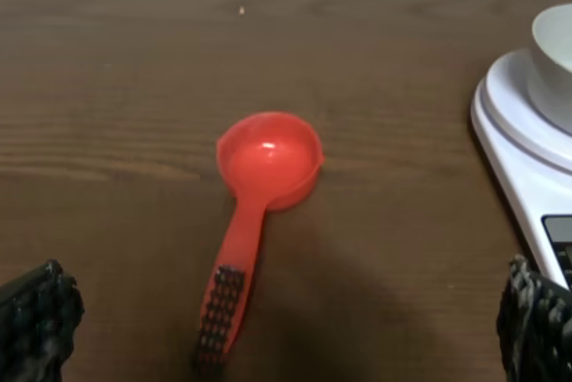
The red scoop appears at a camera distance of 31 centimetres.
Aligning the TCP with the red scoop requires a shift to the left.
